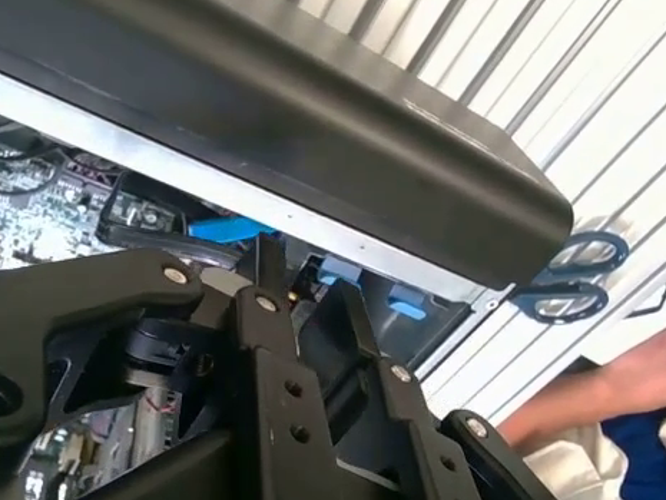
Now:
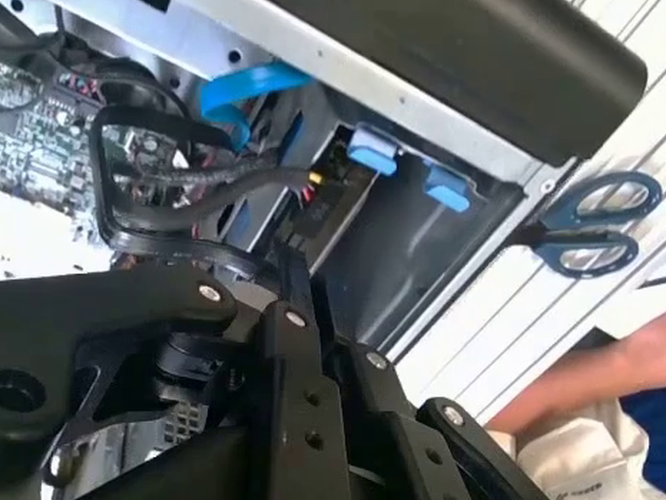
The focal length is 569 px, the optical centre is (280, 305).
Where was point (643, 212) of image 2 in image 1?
[611, 267]
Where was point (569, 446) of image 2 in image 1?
[551, 466]
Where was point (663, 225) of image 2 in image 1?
[632, 275]
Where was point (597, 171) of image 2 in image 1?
hidden
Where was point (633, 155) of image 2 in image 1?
[601, 215]
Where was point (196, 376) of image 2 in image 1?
moved
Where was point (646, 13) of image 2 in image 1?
[606, 98]
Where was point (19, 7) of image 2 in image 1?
hidden
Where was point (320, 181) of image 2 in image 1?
[296, 298]
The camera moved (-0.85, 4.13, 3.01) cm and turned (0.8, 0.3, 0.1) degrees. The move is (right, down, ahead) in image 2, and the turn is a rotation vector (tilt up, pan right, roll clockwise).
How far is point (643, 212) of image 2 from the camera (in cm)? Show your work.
In image 1: (611, 267)
Lens distortion: small
Corrected for the turn = (611, 267) rotated by (-0.8, -0.3, -0.1) degrees = (607, 275)
Parallax in y = 275 - 212 = 63 px
Pixels from centre = 275 - 305 = -30 px
Depth = (focal length · move down - pixels from centre · move ahead) / parallax = (569 · 4.13 - (-30) · 3.01) / 63 = (2349.97 - (-90.3)) / 63 = 2440.27 / 63 = 38.7 cm
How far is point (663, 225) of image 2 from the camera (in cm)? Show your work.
In image 1: (632, 275)
Lens distortion: small
Corrected for the turn = (632, 275) rotated by (-0.8, -0.3, -0.1) degrees = (628, 282)
Parallax in y = 282 - 225 = 57 px
Pixels from centre = 282 - 305 = -23 px
Depth = (focal length · move down - pixels from centre · move ahead) / parallax = (569 · 4.13 - (-23) · 3.01) / 57 = (2349.97 - (-69.23)) / 57 = 2419.2 / 57 = 42.4 cm
